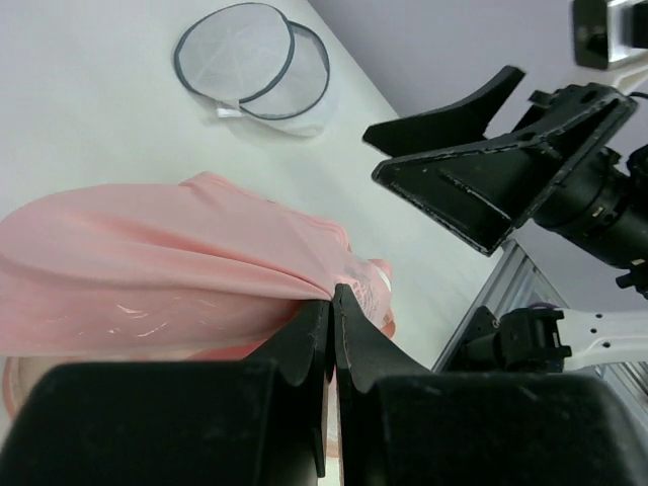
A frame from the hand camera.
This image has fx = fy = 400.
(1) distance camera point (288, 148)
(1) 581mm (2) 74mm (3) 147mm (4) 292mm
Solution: 1
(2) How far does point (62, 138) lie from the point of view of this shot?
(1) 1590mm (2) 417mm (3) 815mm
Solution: 2
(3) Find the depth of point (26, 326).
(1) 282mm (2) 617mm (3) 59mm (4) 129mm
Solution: 4
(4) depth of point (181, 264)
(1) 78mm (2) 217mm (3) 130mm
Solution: 3
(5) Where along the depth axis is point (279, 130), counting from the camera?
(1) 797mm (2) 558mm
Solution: 2
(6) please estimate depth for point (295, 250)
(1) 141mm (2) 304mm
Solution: 1
